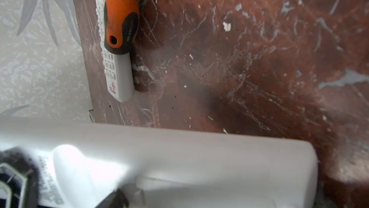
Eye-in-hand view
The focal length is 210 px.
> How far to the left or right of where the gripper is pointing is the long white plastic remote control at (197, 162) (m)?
Left by 0.005 metres.
